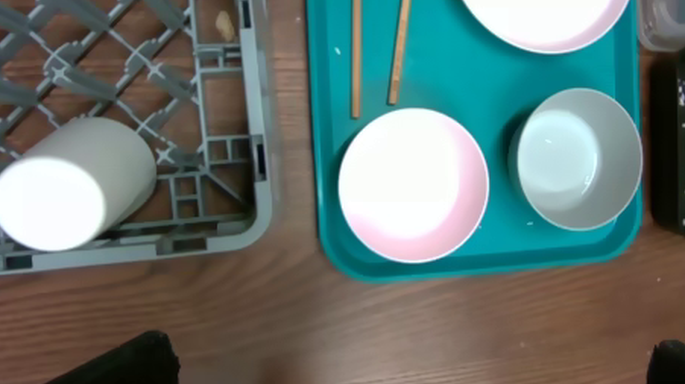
how long is the thing, the white cup
Options: 100 millimetres | 48 millimetres
=> 100 millimetres
i need the depth for the white cup
Options: 2019 millimetres | 1034 millimetres | 271 millimetres | 529 millimetres
=> 271 millimetres
Tell me if the white cup is wider than 30 millimetres.
Options: Yes | No
=> Yes
